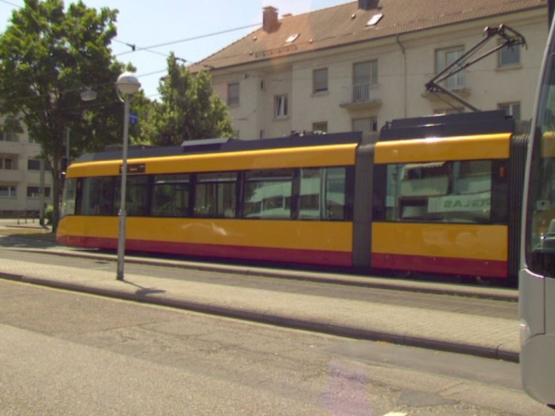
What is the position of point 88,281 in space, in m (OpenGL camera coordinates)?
(-3.30, -1.25, -11.40)

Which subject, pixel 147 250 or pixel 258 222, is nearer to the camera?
pixel 258 222

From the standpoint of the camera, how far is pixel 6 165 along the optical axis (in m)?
67.3

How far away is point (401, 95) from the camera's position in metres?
33.0

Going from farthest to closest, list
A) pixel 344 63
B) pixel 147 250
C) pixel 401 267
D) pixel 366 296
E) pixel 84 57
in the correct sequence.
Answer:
pixel 344 63 > pixel 84 57 > pixel 147 250 > pixel 401 267 > pixel 366 296

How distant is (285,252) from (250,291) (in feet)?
16.9

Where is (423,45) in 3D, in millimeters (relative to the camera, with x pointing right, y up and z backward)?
(7066, 7677, -32385)

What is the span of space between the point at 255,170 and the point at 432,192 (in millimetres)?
4368

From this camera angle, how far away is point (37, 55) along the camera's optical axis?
28820 mm

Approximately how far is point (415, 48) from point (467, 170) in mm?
18299

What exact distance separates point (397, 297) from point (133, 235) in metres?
10.2

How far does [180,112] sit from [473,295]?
16.1 meters

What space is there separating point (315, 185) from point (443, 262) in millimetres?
5634

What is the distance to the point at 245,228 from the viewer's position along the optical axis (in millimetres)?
16773

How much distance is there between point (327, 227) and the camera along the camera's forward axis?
15232 mm

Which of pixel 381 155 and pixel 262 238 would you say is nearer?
pixel 381 155

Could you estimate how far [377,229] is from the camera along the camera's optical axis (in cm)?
1444

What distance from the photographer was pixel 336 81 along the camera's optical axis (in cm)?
3549

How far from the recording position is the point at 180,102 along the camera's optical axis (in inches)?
1006

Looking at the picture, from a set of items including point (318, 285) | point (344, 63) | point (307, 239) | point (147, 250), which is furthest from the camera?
point (344, 63)

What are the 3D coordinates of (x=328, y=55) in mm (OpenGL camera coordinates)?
(2744, 8000, -35540)

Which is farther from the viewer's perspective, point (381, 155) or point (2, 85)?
point (2, 85)

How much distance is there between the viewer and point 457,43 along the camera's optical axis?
103 feet
